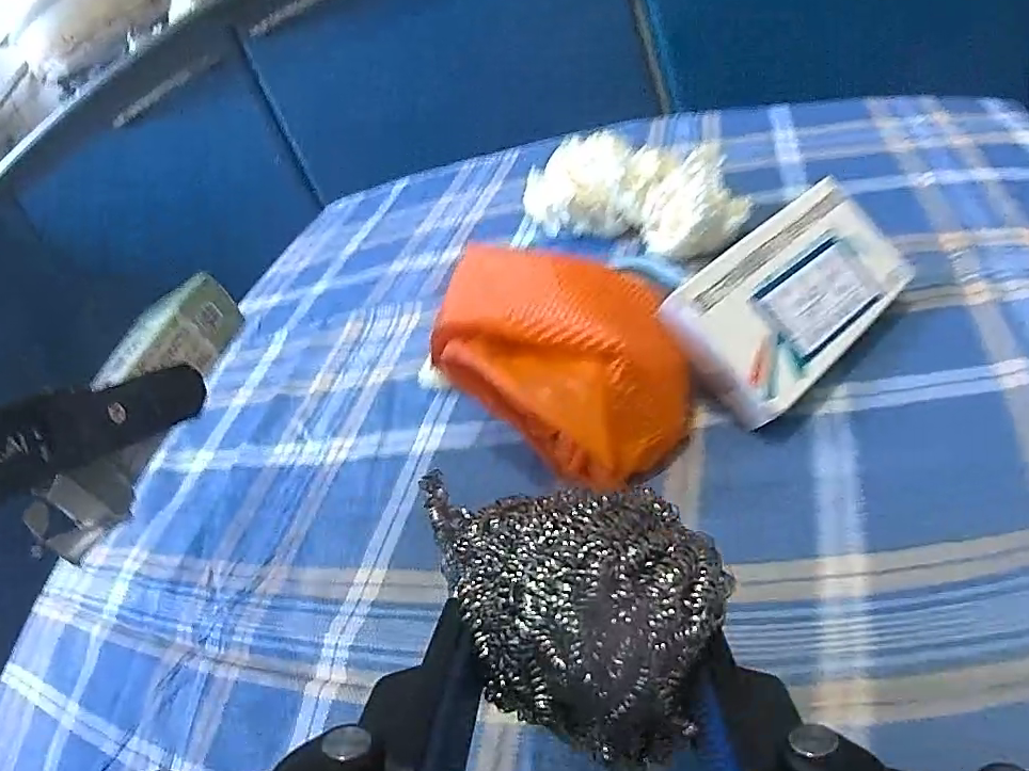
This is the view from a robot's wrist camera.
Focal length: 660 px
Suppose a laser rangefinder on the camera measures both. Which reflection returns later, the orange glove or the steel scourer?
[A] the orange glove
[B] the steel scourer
A

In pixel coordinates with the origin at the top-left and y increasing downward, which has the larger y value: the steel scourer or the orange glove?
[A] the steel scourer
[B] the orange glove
A

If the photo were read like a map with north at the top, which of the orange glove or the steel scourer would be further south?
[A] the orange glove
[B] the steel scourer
B

